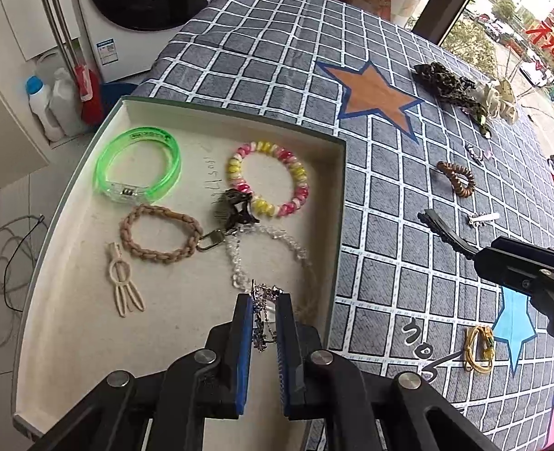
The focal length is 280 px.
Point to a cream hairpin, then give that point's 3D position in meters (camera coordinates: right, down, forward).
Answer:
(123, 283), at (-0.112, 0.042, 0.181)

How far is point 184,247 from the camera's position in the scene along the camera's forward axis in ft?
0.669

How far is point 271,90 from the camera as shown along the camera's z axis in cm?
28.9

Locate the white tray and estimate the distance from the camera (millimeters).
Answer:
(70, 320), 166 millimeters

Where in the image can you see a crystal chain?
(262, 247)

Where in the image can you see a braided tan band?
[160, 234]

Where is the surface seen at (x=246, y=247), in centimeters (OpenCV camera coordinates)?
(-2.3, 1.7, 21.3)

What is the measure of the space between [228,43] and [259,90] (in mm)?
93

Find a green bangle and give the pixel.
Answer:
(136,164)

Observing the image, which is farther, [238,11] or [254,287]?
[238,11]

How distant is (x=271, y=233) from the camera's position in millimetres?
220

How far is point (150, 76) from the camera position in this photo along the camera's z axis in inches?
10.10

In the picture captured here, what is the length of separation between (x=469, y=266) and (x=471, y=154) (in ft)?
0.572

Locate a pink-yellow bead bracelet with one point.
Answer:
(269, 178)

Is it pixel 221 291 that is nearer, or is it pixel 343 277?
pixel 221 291

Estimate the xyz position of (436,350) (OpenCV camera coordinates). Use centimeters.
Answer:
(15.0, 11.4, 21.3)

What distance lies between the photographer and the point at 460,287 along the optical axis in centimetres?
24.2

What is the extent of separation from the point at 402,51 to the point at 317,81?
24.0 cm

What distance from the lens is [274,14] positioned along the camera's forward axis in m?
0.367

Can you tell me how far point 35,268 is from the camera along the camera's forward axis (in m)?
0.145

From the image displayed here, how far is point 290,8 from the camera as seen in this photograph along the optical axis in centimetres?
38.7

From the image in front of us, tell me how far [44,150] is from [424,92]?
44.63 inches

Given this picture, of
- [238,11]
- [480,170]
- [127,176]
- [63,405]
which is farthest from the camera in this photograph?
[238,11]
